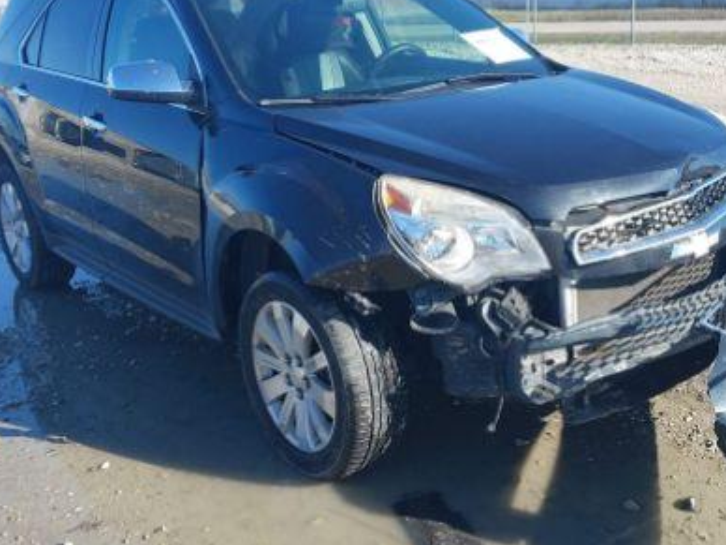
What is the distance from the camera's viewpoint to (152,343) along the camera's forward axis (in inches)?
221

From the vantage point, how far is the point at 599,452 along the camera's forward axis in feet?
13.2

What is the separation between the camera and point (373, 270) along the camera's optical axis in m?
3.38

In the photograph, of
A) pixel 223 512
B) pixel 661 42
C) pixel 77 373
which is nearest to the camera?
pixel 223 512

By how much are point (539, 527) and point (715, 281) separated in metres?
1.04

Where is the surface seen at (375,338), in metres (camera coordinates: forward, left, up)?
(3.58, -0.04, -0.23)

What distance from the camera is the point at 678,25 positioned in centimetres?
2921

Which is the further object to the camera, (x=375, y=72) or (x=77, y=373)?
(x=77, y=373)

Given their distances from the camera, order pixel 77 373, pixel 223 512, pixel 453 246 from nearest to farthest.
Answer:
1. pixel 453 246
2. pixel 223 512
3. pixel 77 373

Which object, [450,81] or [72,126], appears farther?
[72,126]

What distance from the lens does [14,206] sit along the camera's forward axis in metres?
6.62

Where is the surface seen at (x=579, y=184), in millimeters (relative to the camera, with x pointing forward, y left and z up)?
(3291, -692, 281)

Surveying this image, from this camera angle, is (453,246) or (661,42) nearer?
(453,246)

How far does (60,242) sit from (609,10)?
40.8m

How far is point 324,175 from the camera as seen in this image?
360cm

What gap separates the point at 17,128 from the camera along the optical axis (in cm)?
610

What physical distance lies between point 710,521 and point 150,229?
8.85ft

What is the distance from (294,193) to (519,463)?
1366mm

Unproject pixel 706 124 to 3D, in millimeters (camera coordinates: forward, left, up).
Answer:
(3901, -1308, 563)

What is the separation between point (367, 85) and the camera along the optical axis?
14.1ft

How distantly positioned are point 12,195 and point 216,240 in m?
2.95

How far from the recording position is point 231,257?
165 inches

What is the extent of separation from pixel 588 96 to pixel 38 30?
337 centimetres
